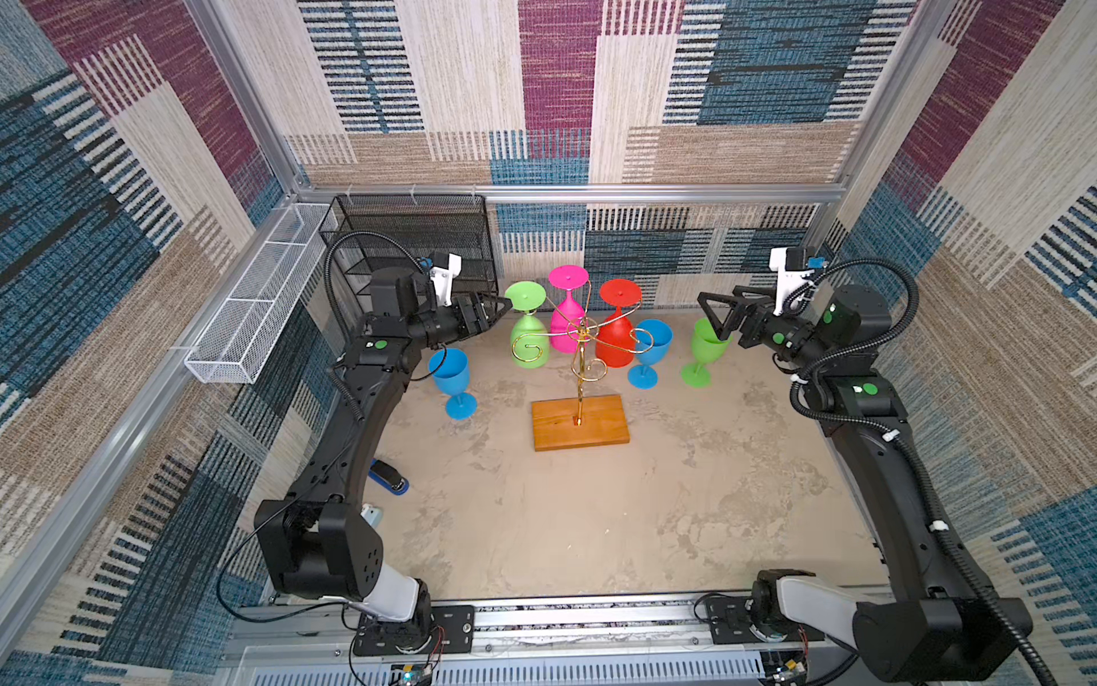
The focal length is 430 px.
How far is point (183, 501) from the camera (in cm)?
66.5
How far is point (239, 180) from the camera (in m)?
0.797
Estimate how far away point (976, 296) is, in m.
0.672
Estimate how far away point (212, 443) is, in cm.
72.5
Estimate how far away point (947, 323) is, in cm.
72.3
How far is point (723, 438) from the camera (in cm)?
97.5
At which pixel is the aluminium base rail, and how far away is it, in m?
(593, 642), 0.738 m
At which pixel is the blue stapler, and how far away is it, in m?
(392, 479), 0.875 m
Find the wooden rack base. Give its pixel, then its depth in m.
(571, 422), 0.989 m
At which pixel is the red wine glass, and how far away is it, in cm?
(615, 339), 84.0 cm
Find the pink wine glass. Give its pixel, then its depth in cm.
(569, 326), 76.8 cm
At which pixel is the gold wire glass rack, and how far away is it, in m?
(525, 345), 0.841 m
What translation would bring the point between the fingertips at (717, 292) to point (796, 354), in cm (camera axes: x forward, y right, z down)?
-9.1, 7.3, 9.8
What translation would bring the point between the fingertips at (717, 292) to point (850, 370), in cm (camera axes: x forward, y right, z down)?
-15.1, 10.6, 11.8
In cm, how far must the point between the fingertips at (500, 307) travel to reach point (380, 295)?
22.6
